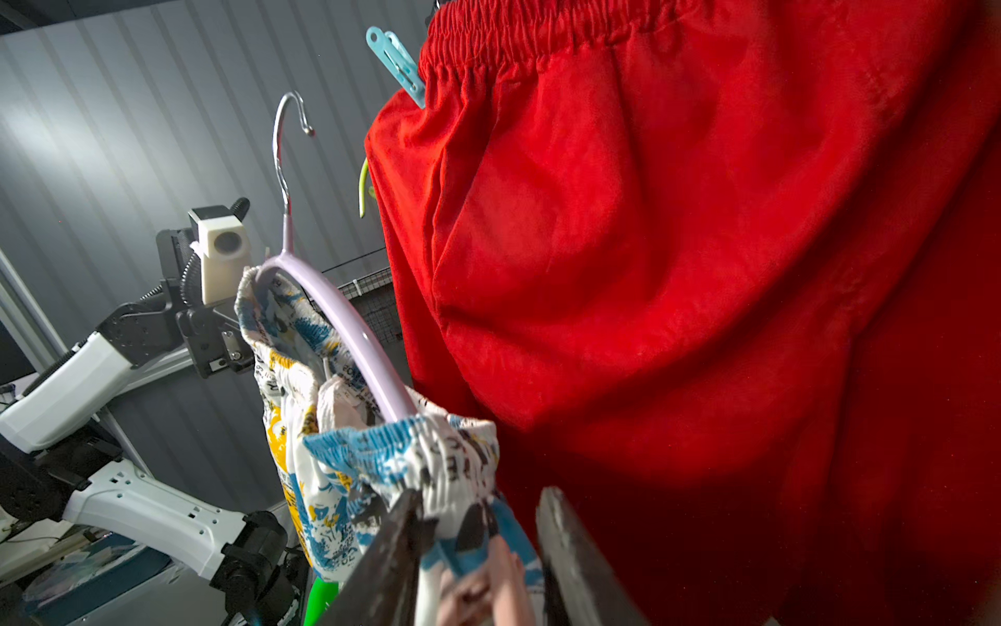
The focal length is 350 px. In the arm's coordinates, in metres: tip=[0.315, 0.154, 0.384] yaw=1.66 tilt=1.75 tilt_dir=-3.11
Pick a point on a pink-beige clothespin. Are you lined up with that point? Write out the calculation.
Pink-beige clothespin: pixel (503, 575)
Where the gripper would land if lowered vertically: (487, 507)
Error right in the image ≈ 0.003 m
Error up in the image ≈ -0.018 m
Image right, in the arm's axes = (cos(yaw), sin(yaw)) = (cos(1.66), sin(1.66)) = (-0.089, 0.996)
Image up, in the arm's axes = (-sin(yaw), cos(yaw)) = (-0.996, -0.089)
Move = error right * image right + error up * image up = 0.003 * (-0.089, 0.996) + (-0.018) * (-0.996, -0.089) = (0.018, 0.005) m
New position = tip + move = (0.315, 0.154) + (0.018, 0.005) = (0.333, 0.159) m
Length of the move = sqrt(0.018^2 + 0.005^2) = 0.019 m
Lined up (within 0.02 m)? 0.019 < 0.02, so yes
